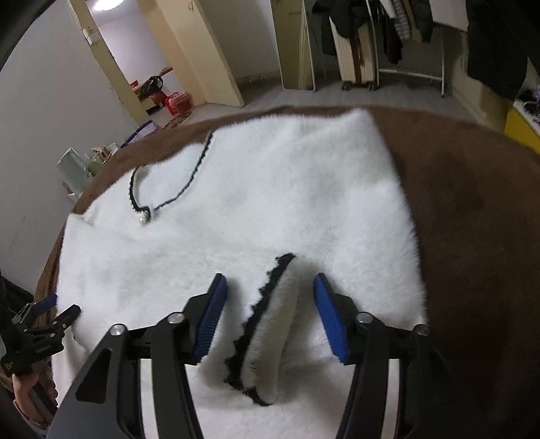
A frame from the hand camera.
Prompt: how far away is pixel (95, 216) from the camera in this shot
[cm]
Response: 26.0 cm

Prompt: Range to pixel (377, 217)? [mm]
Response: 122 mm

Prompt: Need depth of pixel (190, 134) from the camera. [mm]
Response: 318 mm

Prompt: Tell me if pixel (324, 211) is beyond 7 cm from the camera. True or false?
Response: true

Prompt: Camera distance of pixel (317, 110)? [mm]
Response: 256 mm

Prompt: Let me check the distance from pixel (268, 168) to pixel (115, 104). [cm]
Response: 167.3 cm

